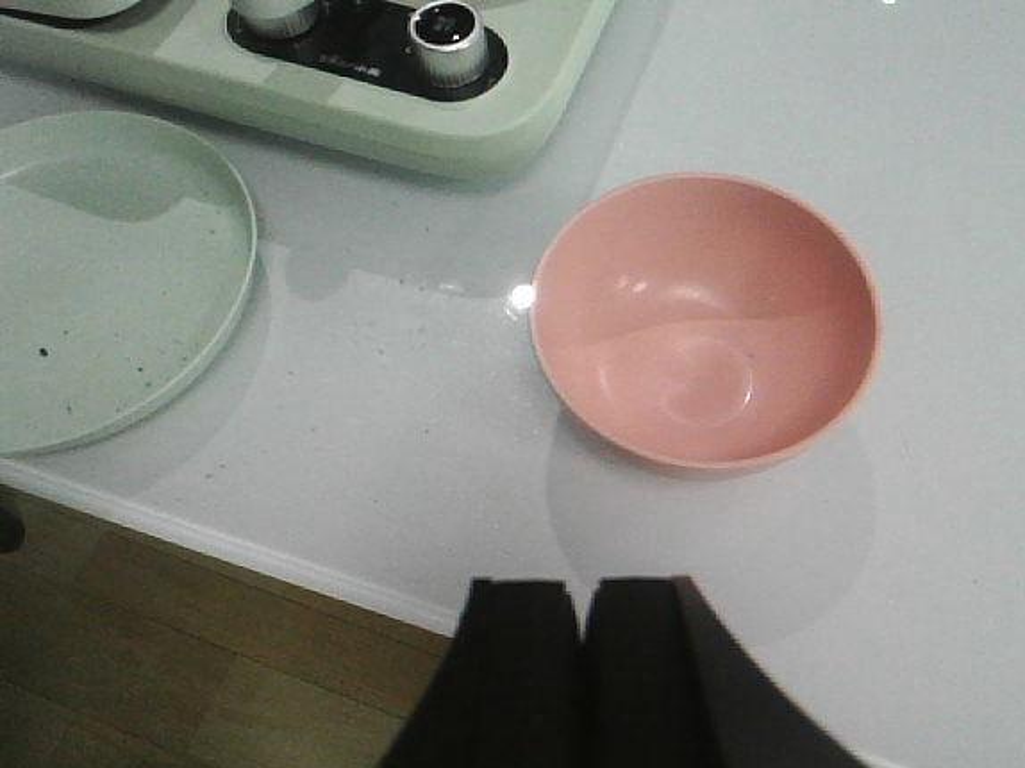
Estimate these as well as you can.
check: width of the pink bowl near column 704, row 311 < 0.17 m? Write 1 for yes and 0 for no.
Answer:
1
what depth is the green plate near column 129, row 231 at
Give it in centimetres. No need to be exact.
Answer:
42
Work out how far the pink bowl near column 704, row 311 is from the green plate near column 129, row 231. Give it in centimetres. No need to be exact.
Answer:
28
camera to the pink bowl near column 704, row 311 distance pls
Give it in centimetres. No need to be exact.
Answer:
39
